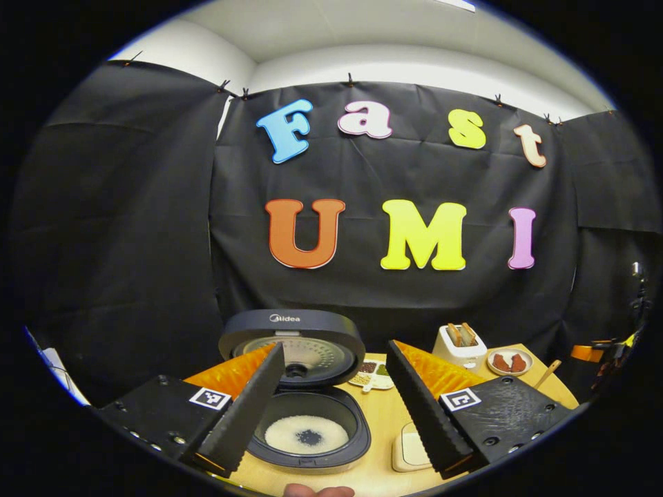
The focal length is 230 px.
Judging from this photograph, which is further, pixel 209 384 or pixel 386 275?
pixel 386 275

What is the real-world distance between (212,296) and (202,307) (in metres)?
0.08

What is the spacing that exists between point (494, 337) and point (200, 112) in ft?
5.63

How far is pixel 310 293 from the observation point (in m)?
0.86

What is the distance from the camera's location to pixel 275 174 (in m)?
0.85

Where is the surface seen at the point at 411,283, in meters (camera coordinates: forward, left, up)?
(0.819, -0.314, -0.156)

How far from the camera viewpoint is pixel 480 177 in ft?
2.37

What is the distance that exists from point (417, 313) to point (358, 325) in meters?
0.24

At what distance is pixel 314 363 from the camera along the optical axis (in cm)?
33.4

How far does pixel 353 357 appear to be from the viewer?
31.8 cm

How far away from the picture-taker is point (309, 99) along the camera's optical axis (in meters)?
0.81

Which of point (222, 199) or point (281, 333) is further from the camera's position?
point (222, 199)

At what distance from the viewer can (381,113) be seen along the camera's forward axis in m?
0.77

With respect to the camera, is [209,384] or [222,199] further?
[222,199]

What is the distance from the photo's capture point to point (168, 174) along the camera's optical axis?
2.067ft

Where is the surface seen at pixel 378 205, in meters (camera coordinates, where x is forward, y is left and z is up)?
(0.820, -0.178, 0.189)

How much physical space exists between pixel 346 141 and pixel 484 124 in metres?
0.67

